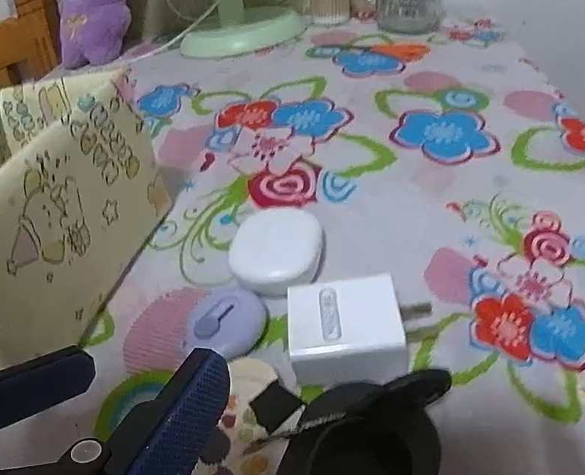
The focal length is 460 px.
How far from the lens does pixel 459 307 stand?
0.201 metres

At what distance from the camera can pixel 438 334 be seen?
192 mm

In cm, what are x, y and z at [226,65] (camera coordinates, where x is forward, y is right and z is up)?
(50.5, -8.4, 19.5)

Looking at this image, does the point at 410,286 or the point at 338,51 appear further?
the point at 338,51

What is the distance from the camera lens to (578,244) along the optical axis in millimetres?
215

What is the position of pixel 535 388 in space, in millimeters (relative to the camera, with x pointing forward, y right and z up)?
(161, 96, -63)

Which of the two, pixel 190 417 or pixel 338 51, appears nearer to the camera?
pixel 190 417

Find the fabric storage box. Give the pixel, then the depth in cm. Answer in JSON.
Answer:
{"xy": [40, 229], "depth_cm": 19.0}

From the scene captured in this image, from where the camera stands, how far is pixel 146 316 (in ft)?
0.759

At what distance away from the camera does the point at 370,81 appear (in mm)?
412

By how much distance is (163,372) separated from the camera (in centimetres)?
20.3

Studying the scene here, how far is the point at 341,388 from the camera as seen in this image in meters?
0.169

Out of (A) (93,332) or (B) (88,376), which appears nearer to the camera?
(B) (88,376)

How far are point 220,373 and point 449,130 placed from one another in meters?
0.276

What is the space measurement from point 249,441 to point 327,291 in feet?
0.228

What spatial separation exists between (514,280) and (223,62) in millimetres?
431

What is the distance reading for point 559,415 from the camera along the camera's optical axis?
0.489 ft

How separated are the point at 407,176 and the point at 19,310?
236 millimetres
